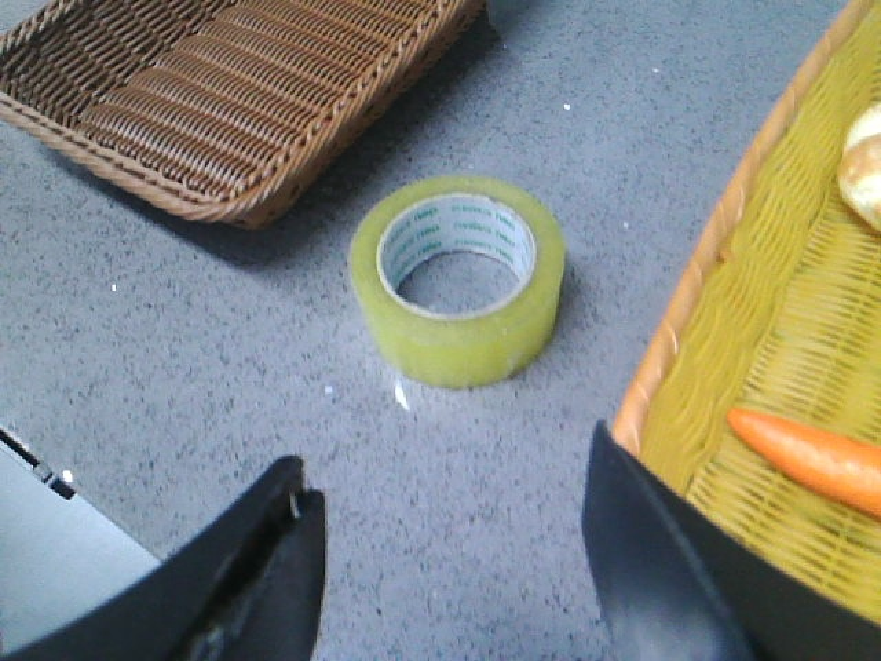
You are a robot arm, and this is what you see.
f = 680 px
Input: Which is farther away in this picture, the orange carrot or the tape at pixel 445,214?
Output: the tape
Input: What does the tape at pixel 445,214 measure across? A rough figure will do.
Output: approximately 104 millimetres
Input: From the camera, how far is the yellow basket at pixel 772,322? A rough figure will do.
Output: approximately 352 millimetres
